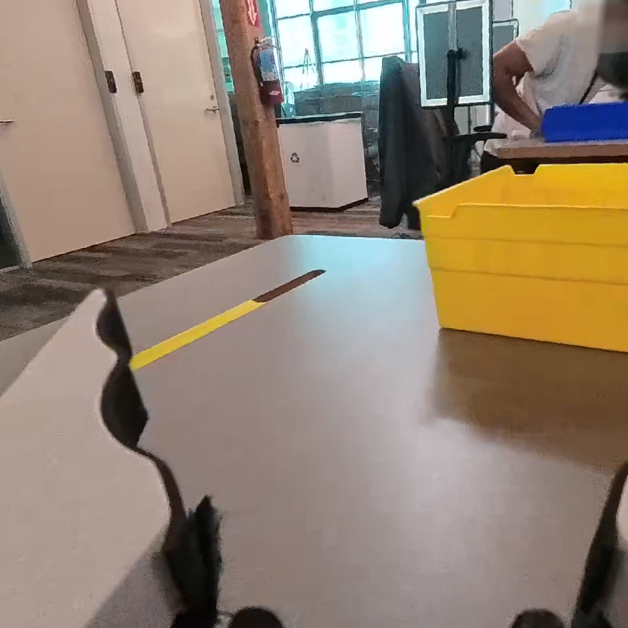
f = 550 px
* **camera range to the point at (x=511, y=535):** 21.8cm.
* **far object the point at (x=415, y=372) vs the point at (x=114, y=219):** The point at (x=114, y=219).
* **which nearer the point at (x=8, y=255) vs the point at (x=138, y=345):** The point at (x=138, y=345).
